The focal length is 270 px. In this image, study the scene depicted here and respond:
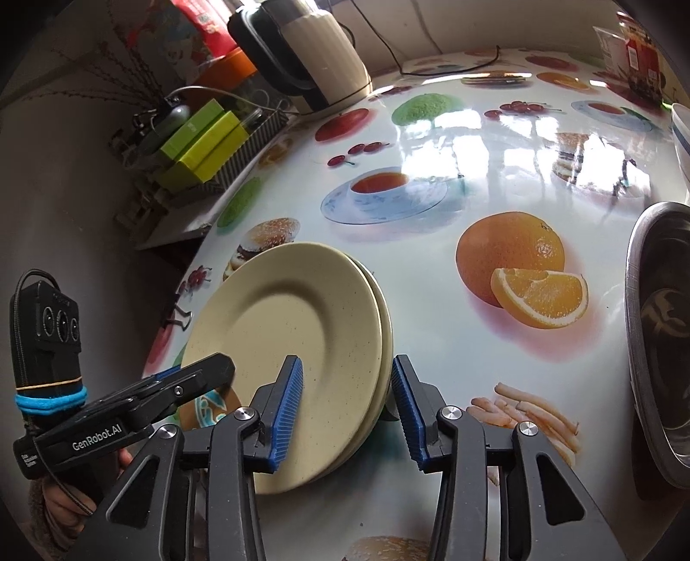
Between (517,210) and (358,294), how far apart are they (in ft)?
0.367

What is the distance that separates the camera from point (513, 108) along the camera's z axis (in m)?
0.174

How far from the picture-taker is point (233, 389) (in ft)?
0.468

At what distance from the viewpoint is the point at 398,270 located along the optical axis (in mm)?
154

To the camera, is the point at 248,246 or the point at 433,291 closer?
the point at 433,291

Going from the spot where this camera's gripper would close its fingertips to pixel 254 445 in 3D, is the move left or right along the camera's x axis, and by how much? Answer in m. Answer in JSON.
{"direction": "left", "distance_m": 0.028}

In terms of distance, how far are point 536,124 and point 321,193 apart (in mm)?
217

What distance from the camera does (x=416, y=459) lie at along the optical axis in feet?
0.221

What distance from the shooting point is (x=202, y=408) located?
0.451 feet

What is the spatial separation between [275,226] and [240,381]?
0.157m

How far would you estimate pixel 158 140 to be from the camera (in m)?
0.370

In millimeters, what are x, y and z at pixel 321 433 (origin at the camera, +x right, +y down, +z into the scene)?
(-10, 58, 99)

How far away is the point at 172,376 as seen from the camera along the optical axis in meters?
0.120

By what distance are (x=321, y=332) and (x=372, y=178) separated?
0.146 metres

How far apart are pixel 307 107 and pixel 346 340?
399mm

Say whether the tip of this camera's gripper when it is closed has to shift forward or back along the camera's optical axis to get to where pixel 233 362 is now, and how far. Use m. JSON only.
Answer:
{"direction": "forward", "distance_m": 0.024}

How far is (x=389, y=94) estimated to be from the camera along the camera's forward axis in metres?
0.302

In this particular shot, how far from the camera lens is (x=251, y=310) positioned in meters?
0.166

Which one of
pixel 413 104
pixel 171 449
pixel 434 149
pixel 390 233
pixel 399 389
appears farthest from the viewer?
pixel 413 104

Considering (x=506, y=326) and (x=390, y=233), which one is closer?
(x=506, y=326)

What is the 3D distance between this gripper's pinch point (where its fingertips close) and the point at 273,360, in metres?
0.042

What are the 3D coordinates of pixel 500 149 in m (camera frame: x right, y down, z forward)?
(0.122, -0.112, 0.159)

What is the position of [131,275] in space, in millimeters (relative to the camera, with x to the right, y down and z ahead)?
(-828, -70, 782)

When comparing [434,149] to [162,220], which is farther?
[162,220]

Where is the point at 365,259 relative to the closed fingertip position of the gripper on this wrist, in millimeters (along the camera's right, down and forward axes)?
(12, -58, 41)

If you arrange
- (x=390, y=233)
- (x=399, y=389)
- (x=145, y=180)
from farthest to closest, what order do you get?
(x=145, y=180) → (x=390, y=233) → (x=399, y=389)

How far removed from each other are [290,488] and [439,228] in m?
0.162
